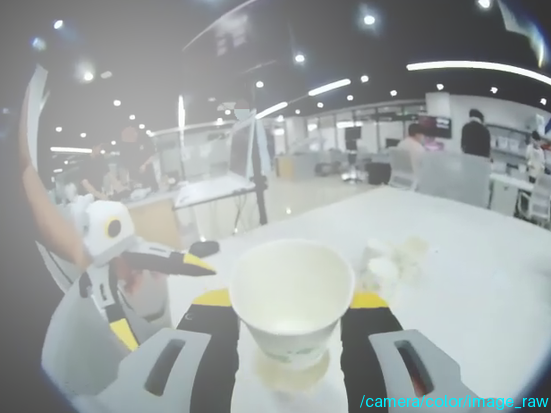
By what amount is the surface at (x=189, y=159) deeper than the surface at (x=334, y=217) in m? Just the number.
4.7
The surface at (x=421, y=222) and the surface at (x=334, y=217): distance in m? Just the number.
0.3
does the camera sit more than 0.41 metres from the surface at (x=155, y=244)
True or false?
False.
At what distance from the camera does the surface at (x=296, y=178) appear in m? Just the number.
5.1
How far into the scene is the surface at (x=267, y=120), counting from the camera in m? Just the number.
5.3
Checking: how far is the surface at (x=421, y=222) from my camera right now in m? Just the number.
0.5
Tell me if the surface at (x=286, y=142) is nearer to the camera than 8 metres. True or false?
True.
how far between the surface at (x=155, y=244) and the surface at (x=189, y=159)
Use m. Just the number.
5.9
